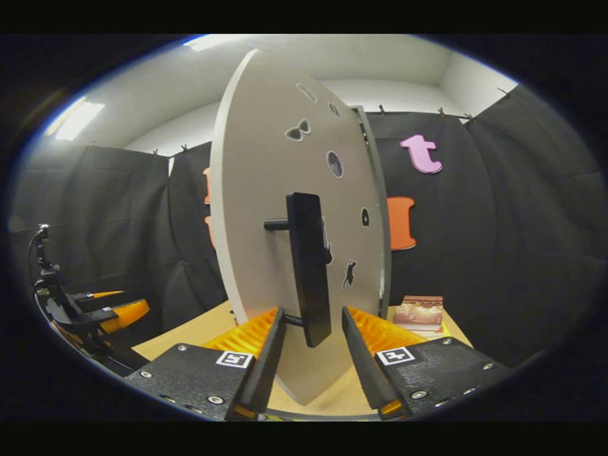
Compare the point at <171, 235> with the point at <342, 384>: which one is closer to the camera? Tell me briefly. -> The point at <342, 384> is closer.
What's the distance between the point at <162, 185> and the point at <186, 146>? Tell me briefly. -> Straight line: 0.361 m.
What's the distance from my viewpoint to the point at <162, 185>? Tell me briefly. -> 1.119 m or so.
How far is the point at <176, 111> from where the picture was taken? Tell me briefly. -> 1.150 m or so.
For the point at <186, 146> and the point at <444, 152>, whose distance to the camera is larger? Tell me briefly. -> The point at <186, 146> is farther.
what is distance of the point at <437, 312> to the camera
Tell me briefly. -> The camera is 0.591 m from the point at <437, 312>.
